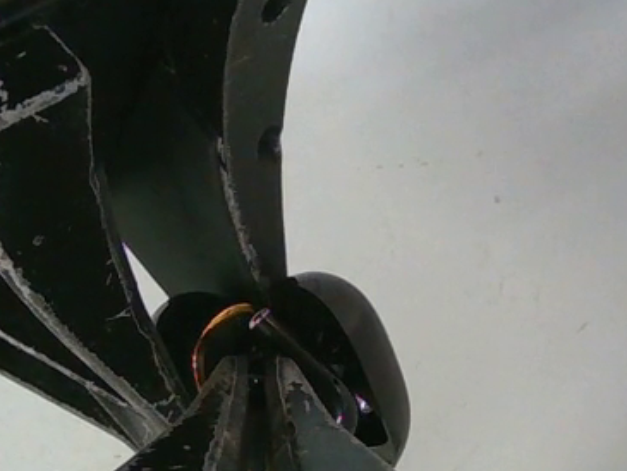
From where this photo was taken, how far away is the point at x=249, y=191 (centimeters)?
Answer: It's roughly 14.8 centimeters from the lens.
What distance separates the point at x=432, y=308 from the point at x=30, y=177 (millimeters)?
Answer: Best guess: 399 millimeters.
